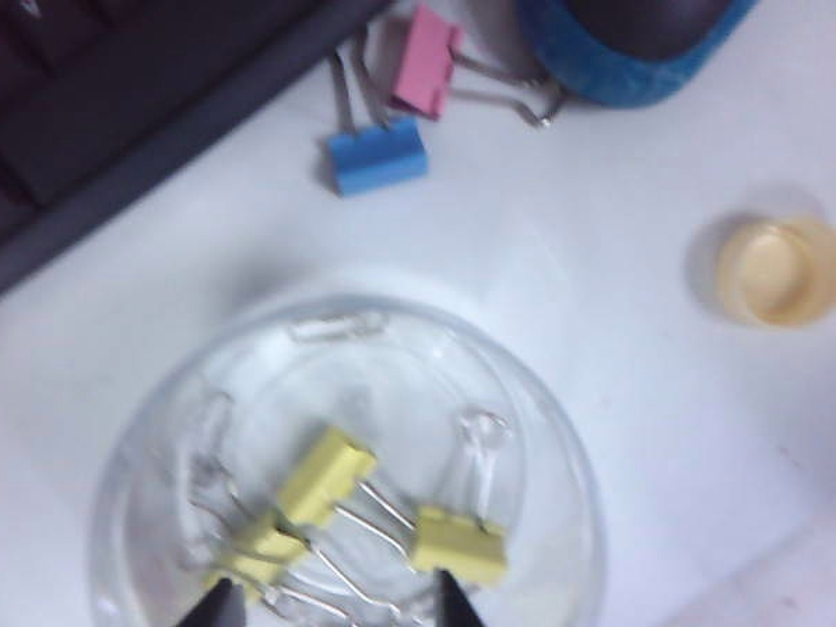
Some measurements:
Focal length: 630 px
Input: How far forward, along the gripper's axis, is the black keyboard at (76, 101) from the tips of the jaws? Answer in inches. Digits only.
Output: 4.0
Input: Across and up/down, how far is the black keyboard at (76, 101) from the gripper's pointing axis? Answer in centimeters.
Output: 7.2 to the left, then 5.4 up
